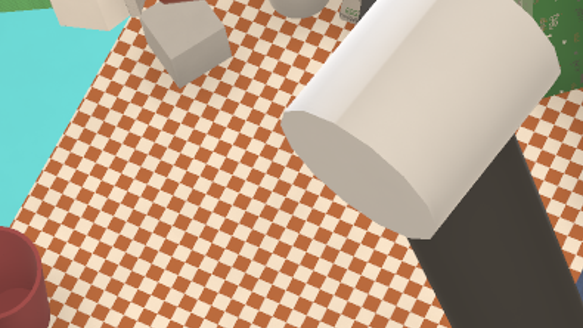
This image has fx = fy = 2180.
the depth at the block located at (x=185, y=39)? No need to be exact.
1.6 m

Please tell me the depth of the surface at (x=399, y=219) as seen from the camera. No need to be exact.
1.0 m

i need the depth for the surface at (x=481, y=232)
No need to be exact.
1.1 m

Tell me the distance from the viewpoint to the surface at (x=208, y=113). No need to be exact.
1.6 m

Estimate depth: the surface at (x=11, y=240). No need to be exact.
1.5 m

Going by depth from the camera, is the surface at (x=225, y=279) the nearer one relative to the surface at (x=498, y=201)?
no

